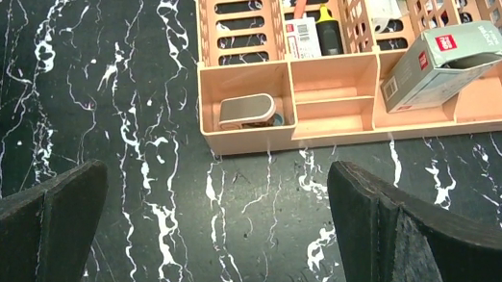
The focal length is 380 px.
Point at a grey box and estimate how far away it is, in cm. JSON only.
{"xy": [446, 58], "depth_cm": 27.7}
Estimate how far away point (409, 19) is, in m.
0.439
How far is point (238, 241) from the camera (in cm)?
38.6
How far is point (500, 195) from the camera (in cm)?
38.3
